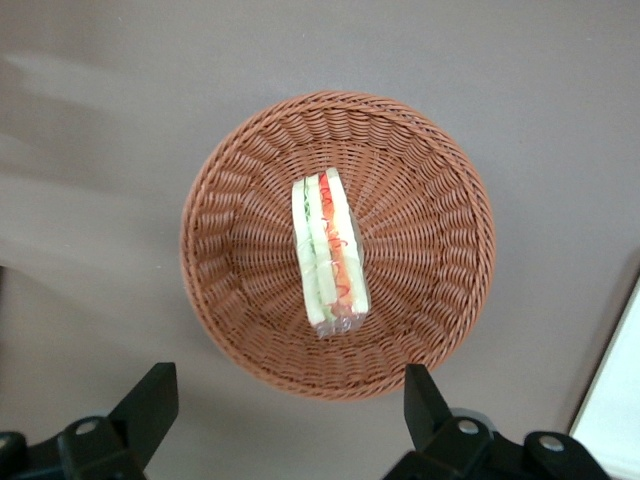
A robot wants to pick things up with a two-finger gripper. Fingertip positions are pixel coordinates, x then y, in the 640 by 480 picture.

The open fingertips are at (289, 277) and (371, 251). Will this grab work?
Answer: Yes

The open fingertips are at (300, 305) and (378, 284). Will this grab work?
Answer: Yes

